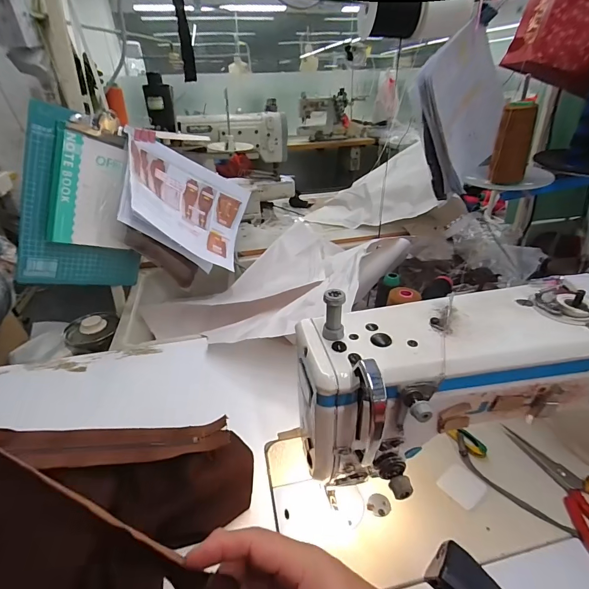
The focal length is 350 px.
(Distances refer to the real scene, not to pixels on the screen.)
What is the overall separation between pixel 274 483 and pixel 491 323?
0.298 m

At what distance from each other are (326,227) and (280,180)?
284 mm

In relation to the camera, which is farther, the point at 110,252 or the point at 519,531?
the point at 110,252

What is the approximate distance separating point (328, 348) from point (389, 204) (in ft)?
3.224

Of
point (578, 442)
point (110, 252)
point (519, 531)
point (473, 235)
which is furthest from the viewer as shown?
point (473, 235)

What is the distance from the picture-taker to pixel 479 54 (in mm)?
712

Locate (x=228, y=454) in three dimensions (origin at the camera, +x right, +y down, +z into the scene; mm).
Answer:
(-78, 188, 417)

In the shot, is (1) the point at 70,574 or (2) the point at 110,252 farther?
(2) the point at 110,252

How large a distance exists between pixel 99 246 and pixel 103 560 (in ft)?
1.760

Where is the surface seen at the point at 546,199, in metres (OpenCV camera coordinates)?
(0.828, -0.312, 1.143)

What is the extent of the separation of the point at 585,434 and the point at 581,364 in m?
0.212

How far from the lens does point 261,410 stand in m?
0.515

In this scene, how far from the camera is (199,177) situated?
0.775 metres

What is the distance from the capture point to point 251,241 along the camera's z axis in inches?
42.62

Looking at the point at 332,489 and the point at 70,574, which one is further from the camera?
the point at 332,489

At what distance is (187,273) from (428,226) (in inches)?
28.76

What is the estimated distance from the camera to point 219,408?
52.9cm

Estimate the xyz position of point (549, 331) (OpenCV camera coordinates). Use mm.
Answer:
(209, 30, 288)

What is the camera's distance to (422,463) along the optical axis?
42.6 cm

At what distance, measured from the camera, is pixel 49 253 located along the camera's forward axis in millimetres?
647

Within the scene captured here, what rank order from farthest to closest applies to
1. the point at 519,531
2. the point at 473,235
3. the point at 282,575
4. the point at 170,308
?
the point at 473,235 → the point at 170,308 → the point at 519,531 → the point at 282,575

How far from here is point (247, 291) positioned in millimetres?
814

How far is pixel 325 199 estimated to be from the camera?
1.411 m
